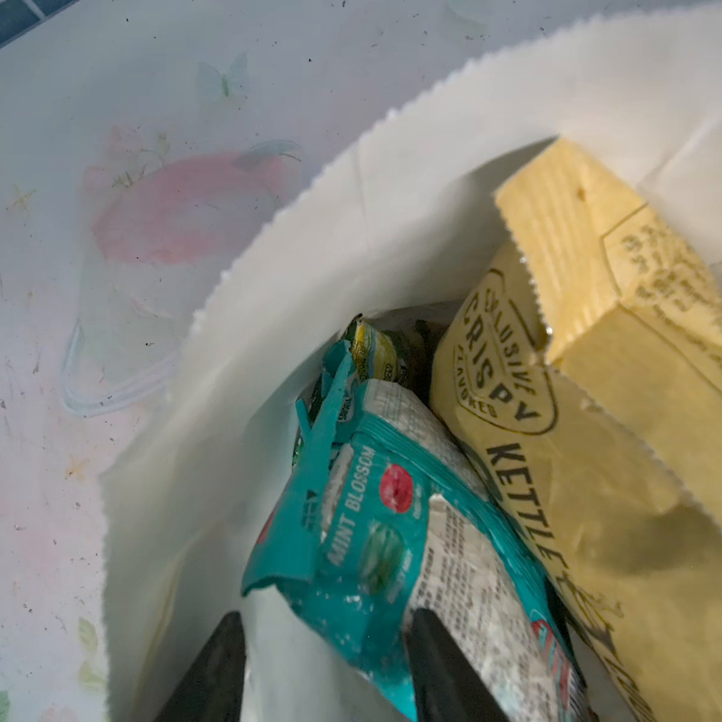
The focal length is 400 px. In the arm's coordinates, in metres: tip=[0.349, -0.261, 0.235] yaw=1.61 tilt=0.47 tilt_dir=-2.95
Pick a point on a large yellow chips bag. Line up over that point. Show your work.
Large yellow chips bag: pixel (615, 404)
Where the gripper would land: (343, 462)
Gap right in the picture ≈ 0.061 m
Gap up in the picture ≈ 0.049 m
Picture right, in the arm's axes = (cos(yaw), sin(yaw)) = (cos(1.61), sin(1.61)) = (-0.039, 0.999)
Picture up, in the arm's axes = (-sin(yaw), cos(yaw)) = (-0.999, -0.039)
Move = gap right * picture right + gap up * picture up = 0.061 * (-0.039, 0.999) + 0.049 * (-0.999, -0.039) = (-0.051, 0.059) m
Goal = tip + move = (0.349, -0.261) + (-0.051, 0.059) = (0.298, -0.202) m
Distance to move = sqrt((-0.051)^2 + 0.059^2) = 0.078 m
Already lined up (within 0.02 m)? 0.078 >= 0.02, so no
